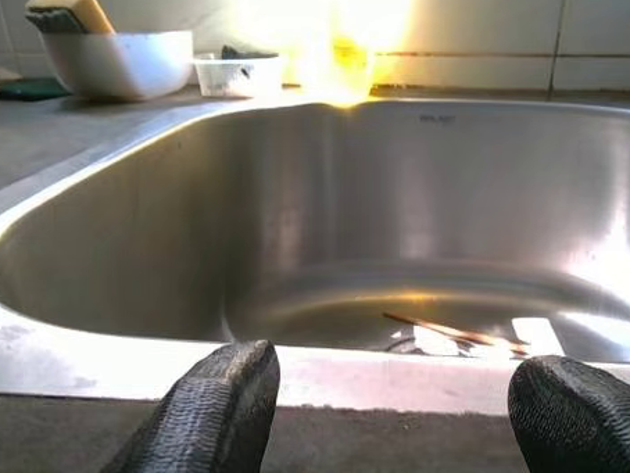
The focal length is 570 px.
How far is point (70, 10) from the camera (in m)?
0.445
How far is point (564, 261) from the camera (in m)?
0.540
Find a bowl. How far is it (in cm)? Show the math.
Position in the image: (99, 67)
Endpoints: (54, 68), (191, 65)
Apparent span = sqrt((191 - 54)^2 + (68 - 65)^2) = 137 px
True span ≈ 11.5 cm
Depth = focal length * true span / apparent span = 570 * 11.5 / 137 = 47.8 cm
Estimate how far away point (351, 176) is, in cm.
54.3
